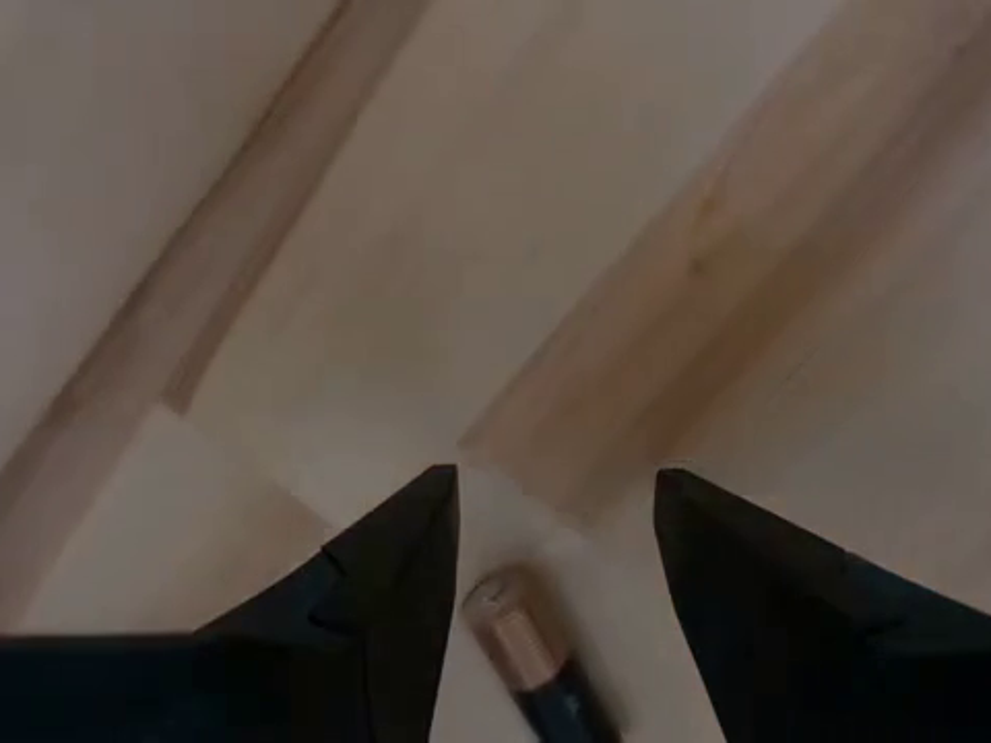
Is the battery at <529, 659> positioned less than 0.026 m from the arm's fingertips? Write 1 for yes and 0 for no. 0
